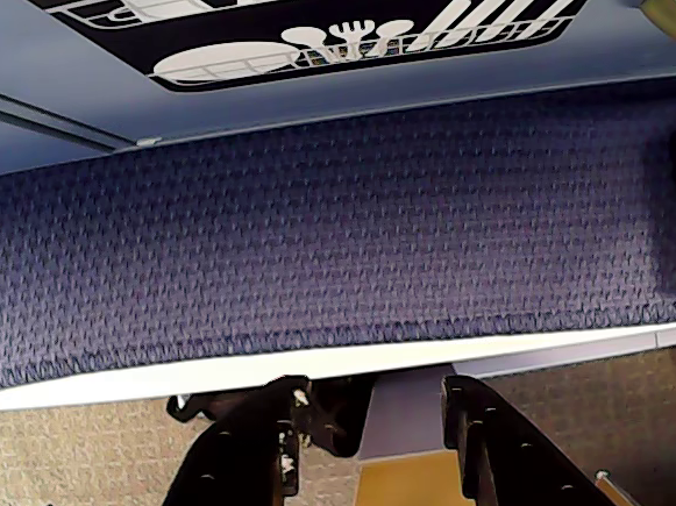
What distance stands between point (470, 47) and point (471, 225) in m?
0.09

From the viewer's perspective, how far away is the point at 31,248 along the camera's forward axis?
30.1 cm

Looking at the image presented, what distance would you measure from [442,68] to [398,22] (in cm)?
5.2

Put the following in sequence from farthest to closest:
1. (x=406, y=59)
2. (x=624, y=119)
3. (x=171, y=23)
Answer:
(x=624, y=119) > (x=406, y=59) > (x=171, y=23)

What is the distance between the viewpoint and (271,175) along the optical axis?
29.2cm

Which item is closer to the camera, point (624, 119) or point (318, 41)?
point (318, 41)

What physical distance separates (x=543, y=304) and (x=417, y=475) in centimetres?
10.9

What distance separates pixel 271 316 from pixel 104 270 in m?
0.07

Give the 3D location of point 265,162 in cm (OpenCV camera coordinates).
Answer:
(-2.7, -3.5, 29.2)

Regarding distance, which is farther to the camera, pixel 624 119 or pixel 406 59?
pixel 624 119

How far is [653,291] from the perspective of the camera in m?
0.29

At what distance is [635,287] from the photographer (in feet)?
0.96

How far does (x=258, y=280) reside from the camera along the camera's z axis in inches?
11.72

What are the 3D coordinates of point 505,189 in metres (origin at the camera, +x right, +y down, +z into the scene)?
(0.064, -0.025, 0.290)

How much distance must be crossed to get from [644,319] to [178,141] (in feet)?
0.65

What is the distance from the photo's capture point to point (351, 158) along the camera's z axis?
290 mm

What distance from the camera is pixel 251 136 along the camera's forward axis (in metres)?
0.29

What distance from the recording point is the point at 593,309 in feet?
0.97

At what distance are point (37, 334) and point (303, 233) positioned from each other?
11.6cm

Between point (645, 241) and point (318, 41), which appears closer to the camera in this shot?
point (318, 41)

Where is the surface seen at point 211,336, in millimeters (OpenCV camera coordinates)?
(-50, 33, 301)

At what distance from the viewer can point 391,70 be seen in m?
0.23

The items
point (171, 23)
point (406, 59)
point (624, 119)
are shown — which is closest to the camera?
point (171, 23)
